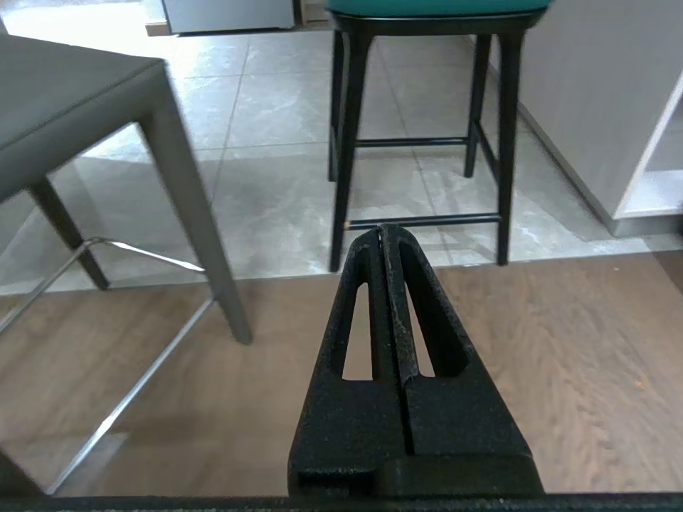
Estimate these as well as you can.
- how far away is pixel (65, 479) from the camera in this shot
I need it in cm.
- 71.7 centimetres.
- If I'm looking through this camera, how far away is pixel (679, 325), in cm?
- 93.6 centimetres.
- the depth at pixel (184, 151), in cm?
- 61.4 centimetres.
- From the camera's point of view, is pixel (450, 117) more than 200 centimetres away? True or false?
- False.
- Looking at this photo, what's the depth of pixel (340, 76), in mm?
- 1099 millimetres.
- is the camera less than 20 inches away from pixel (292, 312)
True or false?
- False.
